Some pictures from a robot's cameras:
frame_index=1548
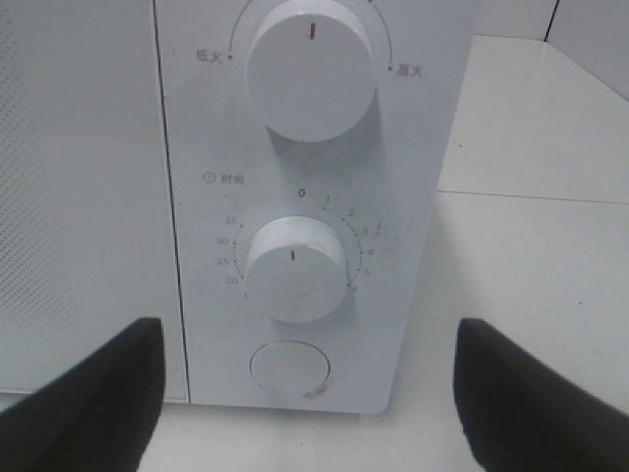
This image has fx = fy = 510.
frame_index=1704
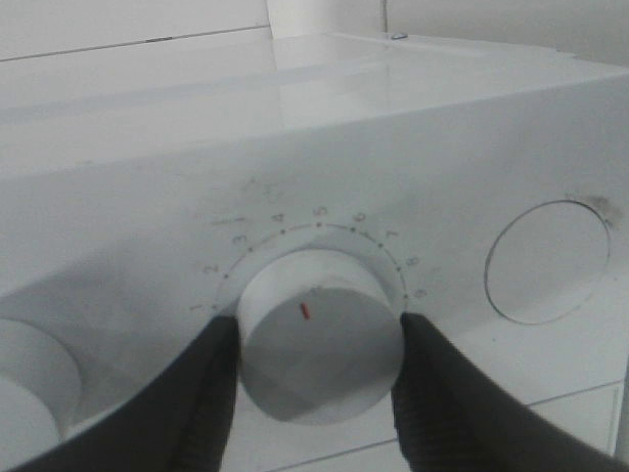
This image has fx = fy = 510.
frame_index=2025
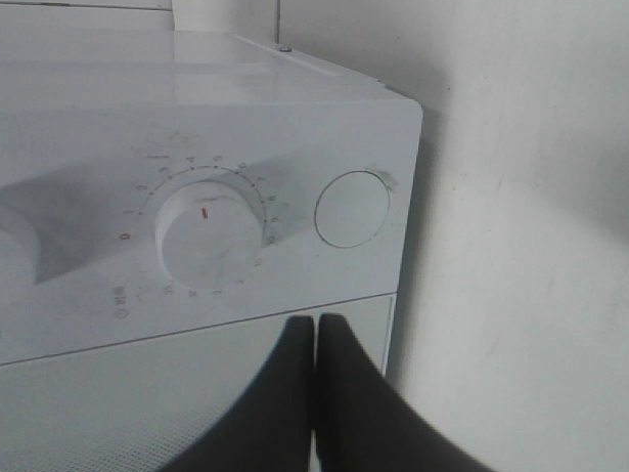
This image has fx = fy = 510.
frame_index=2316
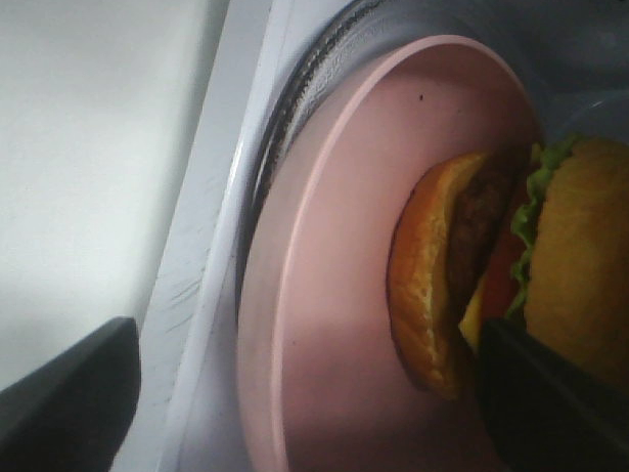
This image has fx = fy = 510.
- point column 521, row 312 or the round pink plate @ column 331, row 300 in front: Point column 521, row 312.
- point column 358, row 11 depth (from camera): 7.3 inches.
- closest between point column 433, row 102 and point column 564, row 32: Point column 433, row 102.
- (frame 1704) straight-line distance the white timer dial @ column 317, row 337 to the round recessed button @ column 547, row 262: 2.6 inches.
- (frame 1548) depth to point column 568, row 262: 15.6 inches.
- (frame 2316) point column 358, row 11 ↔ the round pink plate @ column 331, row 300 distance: 4.3 inches.
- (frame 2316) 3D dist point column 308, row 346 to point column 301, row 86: 3.7 inches.
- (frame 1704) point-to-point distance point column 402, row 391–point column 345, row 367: 0.5 inches.
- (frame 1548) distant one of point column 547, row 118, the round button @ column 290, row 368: Point column 547, row 118.
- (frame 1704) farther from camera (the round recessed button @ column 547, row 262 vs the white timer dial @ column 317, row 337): The round recessed button.
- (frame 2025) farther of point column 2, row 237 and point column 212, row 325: Point column 212, row 325.
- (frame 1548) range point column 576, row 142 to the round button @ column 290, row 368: 19.7 inches.
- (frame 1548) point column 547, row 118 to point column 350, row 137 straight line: 22.6 inches.
